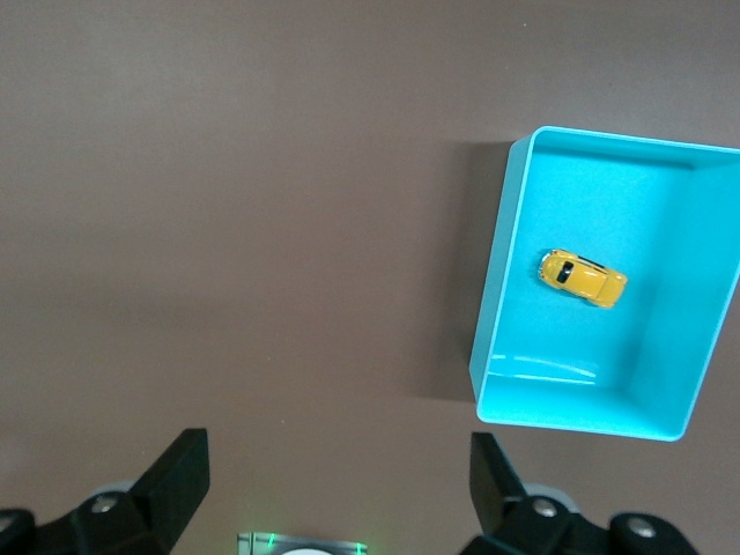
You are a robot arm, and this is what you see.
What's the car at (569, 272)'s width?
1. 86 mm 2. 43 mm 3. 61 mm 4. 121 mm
2
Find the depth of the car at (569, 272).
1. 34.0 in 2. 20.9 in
2
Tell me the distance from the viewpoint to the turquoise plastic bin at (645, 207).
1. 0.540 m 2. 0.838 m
1
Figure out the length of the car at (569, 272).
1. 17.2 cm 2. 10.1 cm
2
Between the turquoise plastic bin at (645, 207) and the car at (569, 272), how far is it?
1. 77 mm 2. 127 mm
2
